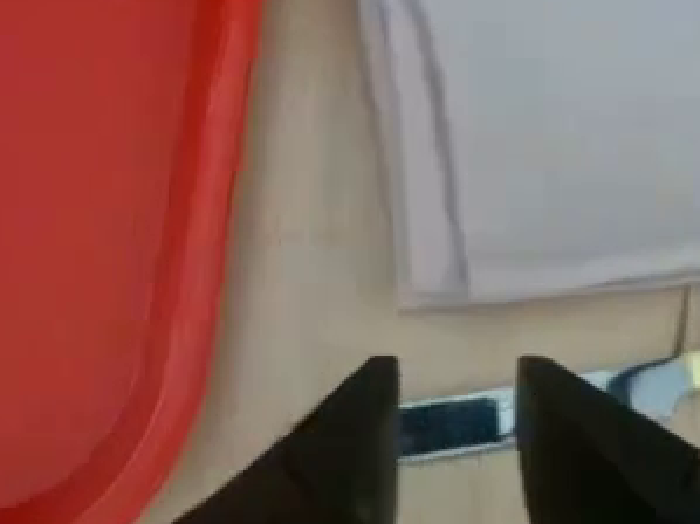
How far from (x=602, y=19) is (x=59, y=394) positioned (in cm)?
18.2

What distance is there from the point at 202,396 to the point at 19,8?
12.6 centimetres

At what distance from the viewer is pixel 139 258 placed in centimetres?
20.7

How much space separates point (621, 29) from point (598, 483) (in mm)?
175

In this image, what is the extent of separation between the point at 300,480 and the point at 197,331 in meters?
0.119

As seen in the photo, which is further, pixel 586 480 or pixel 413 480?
pixel 413 480

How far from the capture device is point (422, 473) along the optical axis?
19.6 cm

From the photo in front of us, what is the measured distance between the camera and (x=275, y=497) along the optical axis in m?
0.065

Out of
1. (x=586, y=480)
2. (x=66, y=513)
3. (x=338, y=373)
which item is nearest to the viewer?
(x=586, y=480)

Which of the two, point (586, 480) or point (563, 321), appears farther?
point (563, 321)

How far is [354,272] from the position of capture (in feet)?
0.680

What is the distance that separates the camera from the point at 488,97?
20.4cm

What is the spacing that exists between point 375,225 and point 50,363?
0.094 m

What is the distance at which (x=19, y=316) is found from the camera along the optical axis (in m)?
0.203

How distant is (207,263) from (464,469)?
8.5cm

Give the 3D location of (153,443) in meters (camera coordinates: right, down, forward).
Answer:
(-0.046, 0.042, 0.177)

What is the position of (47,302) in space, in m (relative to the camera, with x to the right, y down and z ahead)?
(-0.081, 0.011, 0.204)

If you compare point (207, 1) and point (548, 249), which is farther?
point (207, 1)

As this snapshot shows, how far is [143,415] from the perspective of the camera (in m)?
0.182

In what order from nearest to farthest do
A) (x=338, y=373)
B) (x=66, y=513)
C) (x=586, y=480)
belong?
(x=586, y=480) → (x=66, y=513) → (x=338, y=373)

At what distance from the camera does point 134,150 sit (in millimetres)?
213

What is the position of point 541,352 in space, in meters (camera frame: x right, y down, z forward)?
(0.052, 0.024, 0.203)

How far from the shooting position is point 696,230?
19.2 cm
